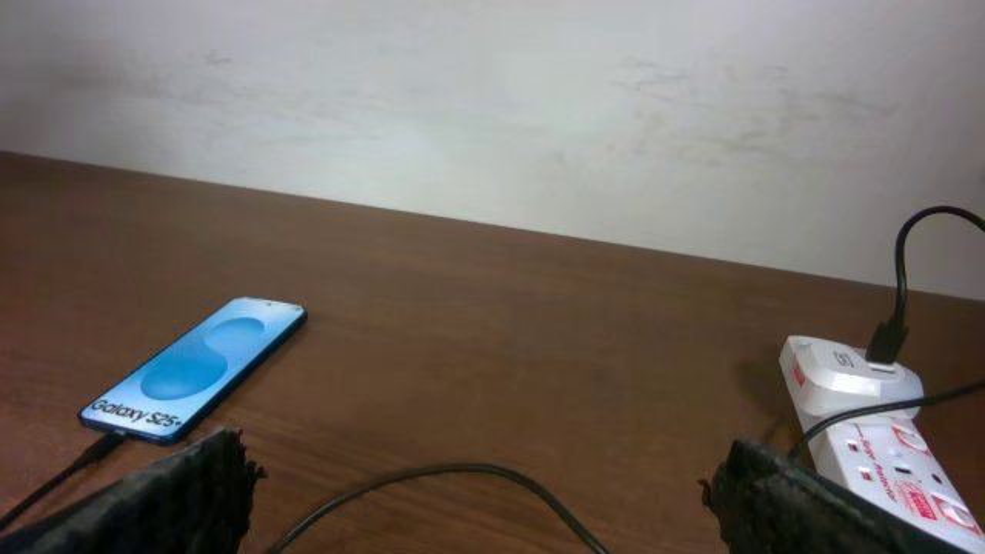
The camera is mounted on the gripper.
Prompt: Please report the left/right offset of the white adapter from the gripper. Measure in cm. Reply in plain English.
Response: Just about 23.2 centimeters right.

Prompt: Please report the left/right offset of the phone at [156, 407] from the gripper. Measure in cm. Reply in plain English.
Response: Just about 22.0 centimeters left.

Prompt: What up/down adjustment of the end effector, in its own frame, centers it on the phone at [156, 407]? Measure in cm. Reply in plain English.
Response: The gripper should go 14.3 centimeters down.

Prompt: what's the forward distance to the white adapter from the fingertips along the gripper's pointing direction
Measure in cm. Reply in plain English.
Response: Approximately 16.0 centimeters.

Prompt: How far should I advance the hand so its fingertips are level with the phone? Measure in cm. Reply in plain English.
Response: About 18.7 centimeters.

